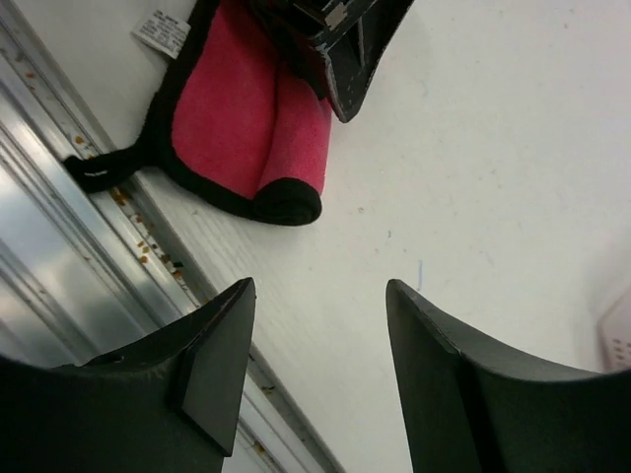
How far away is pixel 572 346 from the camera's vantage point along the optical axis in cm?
42.3

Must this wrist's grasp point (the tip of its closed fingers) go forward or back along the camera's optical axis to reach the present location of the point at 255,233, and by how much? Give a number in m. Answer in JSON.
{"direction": "forward", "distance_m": 0.086}

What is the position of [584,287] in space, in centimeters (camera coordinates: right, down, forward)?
(29.9, 5.1, 44.0)

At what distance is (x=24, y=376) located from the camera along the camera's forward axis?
0.040 meters

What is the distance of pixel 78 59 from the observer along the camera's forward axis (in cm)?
18.9

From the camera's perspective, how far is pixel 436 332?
0.094 m

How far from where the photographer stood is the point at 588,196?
452 mm

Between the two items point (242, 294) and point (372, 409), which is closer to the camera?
point (242, 294)

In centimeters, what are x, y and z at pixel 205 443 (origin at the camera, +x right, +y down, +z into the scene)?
(-2.8, 4.7, 9.0)

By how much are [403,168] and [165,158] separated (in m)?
0.178

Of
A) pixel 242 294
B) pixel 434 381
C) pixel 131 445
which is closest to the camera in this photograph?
pixel 131 445

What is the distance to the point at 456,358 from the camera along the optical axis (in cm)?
7.8

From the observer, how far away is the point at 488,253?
0.350 meters

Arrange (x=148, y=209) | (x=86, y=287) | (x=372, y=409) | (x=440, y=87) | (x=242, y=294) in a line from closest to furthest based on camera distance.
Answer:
(x=242, y=294)
(x=86, y=287)
(x=148, y=209)
(x=372, y=409)
(x=440, y=87)

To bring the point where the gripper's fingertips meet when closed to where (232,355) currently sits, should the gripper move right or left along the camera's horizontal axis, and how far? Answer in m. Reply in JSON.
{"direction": "left", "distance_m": 0.025}

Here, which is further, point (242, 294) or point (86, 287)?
point (86, 287)

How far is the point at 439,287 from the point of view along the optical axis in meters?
0.316

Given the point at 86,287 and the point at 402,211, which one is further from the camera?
the point at 402,211

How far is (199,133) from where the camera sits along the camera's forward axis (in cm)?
20.1

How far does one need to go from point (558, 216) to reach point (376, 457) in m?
0.316

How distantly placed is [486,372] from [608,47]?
1.998 feet

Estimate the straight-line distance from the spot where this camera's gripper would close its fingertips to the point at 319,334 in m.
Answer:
0.115

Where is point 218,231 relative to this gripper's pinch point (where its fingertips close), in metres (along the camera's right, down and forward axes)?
(-0.059, -0.025, 0.074)

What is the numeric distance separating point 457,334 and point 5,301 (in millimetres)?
189

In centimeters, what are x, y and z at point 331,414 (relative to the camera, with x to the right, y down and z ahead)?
(0.6, 11.5, 25.9)

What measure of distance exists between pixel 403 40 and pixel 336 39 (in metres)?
0.173

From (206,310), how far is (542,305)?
38.8 centimetres
